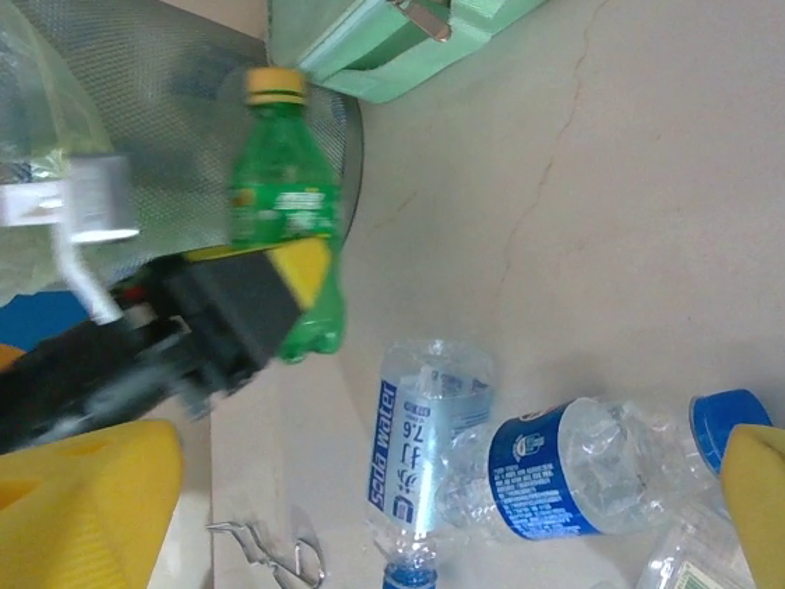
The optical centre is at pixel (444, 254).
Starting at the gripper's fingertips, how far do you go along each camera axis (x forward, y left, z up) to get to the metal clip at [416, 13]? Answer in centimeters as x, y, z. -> [19.6, 1.6, 16.1]
